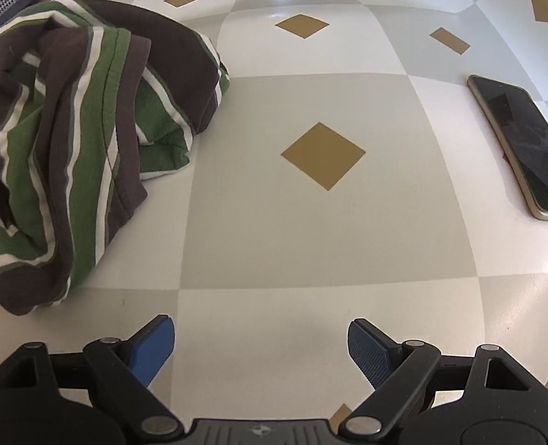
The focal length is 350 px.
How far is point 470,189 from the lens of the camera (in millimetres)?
214

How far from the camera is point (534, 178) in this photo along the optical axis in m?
0.207

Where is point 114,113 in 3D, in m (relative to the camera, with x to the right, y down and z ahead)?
(-0.088, -0.062, 0.172)

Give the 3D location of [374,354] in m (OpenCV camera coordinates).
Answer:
(0.033, 0.043, 0.105)

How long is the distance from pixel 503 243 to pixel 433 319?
0.077m

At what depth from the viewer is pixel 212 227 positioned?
209 mm

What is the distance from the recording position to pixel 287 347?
6.71 inches

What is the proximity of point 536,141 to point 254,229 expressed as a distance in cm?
25.1

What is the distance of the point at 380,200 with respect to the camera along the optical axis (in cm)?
21.3

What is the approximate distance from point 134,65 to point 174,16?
0.331 meters

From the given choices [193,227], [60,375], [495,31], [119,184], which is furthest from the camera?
[495,31]

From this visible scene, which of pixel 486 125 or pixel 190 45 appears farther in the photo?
pixel 486 125

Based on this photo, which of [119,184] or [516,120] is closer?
[119,184]

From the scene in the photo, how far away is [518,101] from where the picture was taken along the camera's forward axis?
10.28 inches

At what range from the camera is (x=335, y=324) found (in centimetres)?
17.6

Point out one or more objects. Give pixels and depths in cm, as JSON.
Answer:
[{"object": "table", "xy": [304, 216], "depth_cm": 21.0}, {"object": "gold-toned case", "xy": [532, 150], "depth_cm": 22.4}]

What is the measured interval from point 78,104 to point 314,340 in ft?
0.576

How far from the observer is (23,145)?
5.67 inches
